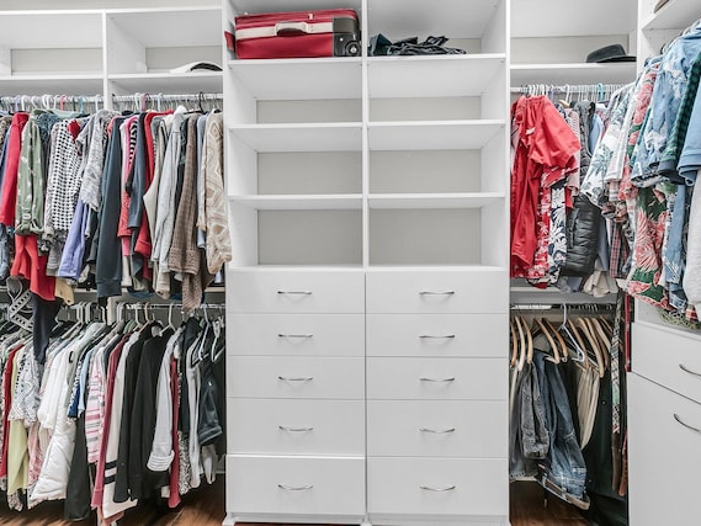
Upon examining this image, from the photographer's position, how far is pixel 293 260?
7.63 ft

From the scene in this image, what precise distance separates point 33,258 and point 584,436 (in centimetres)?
230

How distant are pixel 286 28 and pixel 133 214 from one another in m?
0.93

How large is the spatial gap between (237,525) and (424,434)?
860mm

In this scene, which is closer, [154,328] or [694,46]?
[694,46]

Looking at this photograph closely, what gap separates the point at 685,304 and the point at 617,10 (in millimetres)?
1555

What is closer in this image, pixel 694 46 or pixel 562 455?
pixel 694 46

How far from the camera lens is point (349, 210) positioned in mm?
2311

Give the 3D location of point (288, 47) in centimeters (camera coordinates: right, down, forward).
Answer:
(-25, -87, 189)

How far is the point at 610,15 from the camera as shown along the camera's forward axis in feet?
6.87

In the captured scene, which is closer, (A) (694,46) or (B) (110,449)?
(A) (694,46)

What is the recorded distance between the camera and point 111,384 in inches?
72.4

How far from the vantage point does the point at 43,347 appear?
6.34ft

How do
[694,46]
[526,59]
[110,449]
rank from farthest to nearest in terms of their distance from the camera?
[526,59] → [110,449] → [694,46]

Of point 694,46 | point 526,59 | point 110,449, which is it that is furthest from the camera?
point 526,59

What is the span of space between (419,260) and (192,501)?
151 cm

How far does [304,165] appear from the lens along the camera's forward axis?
2315 millimetres

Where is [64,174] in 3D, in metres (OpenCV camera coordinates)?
(-1.10, -0.34, 1.84)

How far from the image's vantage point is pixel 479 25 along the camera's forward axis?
6.96 ft

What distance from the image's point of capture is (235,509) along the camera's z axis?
1.90m

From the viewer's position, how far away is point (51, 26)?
7.28 ft

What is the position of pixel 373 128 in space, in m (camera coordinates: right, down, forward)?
(0.10, -0.54, 1.89)

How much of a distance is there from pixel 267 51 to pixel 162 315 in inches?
52.7
